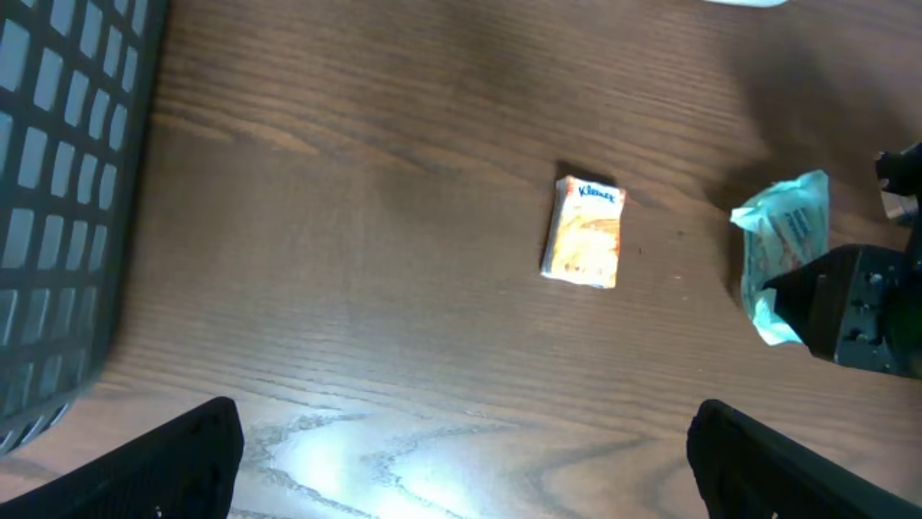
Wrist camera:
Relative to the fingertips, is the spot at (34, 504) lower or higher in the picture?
Lower
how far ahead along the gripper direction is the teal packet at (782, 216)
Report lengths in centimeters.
25.8 centimeters
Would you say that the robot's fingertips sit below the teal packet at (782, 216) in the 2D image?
Yes
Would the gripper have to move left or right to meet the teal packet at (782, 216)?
Right
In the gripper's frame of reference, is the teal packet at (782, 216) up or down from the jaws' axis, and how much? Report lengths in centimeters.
5.2 centimeters down
